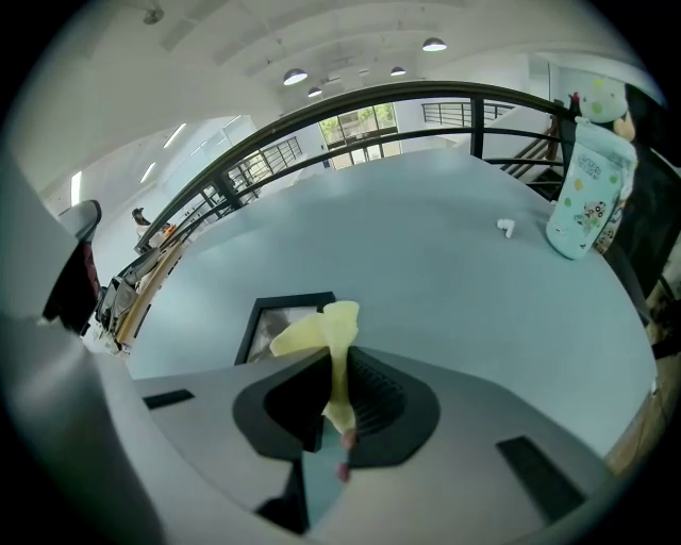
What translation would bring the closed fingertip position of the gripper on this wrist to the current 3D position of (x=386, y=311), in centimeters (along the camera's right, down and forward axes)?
(5.8, -0.1, 6.0)

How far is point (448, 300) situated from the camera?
5.93 inches

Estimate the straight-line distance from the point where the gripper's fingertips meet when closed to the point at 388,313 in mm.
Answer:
83

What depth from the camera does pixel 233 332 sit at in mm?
202

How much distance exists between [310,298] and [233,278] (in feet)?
0.69

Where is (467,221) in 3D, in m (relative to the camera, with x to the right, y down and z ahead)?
(0.205, -0.069, 0.211)

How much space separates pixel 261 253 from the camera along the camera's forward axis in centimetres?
31.9

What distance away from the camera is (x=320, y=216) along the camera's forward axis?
0.35 meters

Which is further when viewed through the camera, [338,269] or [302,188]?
[302,188]

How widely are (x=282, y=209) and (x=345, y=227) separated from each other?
0.876 ft

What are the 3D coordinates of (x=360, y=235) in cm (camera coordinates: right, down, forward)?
(3.3, -4.8, 26.2)

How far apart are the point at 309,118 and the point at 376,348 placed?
0.88 metres

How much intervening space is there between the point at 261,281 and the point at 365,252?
184mm

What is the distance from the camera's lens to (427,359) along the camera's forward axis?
12.3cm

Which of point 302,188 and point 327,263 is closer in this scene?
point 327,263

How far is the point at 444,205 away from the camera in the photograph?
251 millimetres

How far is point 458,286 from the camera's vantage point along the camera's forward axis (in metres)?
0.16

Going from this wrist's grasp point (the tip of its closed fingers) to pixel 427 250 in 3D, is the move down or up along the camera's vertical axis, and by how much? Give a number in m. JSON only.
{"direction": "up", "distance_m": 0.072}

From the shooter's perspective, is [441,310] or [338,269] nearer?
[441,310]

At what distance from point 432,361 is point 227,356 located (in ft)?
0.84

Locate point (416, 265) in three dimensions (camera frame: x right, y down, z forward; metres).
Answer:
(0.098, 0.001, 0.192)

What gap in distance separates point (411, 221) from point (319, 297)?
0.626ft

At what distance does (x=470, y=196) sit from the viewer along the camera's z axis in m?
0.24

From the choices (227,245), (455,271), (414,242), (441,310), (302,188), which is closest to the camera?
(441,310)

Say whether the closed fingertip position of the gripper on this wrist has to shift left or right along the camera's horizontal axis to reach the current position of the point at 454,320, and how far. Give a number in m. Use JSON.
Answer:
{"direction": "right", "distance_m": 0.123}

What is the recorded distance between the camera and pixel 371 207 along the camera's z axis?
0.31 m

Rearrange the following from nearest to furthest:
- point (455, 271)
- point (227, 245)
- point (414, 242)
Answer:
point (455, 271)
point (414, 242)
point (227, 245)
